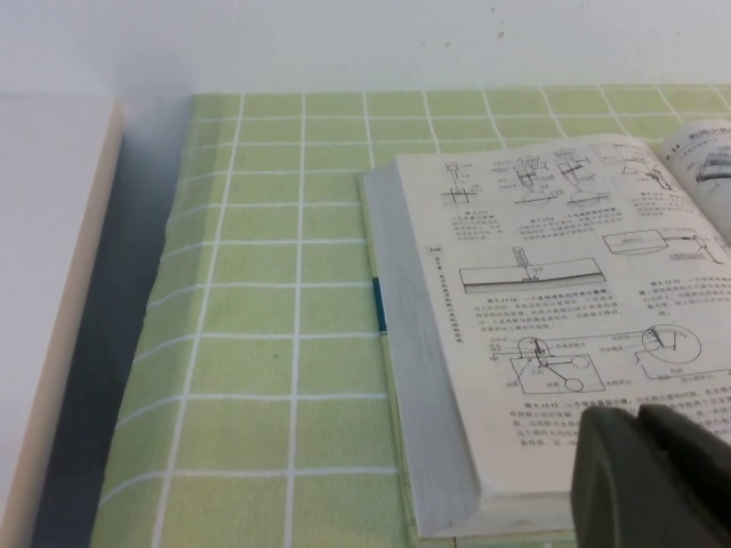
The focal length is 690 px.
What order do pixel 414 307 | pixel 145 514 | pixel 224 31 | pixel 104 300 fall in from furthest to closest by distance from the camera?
pixel 104 300, pixel 224 31, pixel 414 307, pixel 145 514

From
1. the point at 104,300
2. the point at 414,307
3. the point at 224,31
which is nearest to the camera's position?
the point at 414,307

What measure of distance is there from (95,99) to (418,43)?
10.53 inches

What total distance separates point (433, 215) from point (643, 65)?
289mm

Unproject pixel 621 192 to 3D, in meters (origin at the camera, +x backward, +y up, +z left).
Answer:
(-0.405, 0.057, -0.150)

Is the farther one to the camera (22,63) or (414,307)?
(22,63)

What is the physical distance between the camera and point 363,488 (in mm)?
283

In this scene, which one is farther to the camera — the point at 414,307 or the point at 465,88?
the point at 465,88

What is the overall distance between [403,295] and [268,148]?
7.41 inches

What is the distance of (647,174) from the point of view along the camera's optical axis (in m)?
0.417

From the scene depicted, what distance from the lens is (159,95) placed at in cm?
56.4

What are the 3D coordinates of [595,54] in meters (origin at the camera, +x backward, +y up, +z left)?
(-0.562, 0.190, -0.187)

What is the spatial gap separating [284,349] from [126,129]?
0.333 m

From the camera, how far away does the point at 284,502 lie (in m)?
0.277

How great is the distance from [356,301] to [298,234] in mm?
70

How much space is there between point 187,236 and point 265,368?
0.120 m

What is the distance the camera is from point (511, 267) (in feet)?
1.200

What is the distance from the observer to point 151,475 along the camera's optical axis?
0.285 meters

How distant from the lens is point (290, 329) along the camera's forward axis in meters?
0.352

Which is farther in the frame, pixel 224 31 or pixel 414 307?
pixel 224 31

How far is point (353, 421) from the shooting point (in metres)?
0.308

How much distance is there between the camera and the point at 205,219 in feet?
1.389

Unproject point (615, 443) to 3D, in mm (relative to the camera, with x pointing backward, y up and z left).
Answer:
(-95, -21, -35)
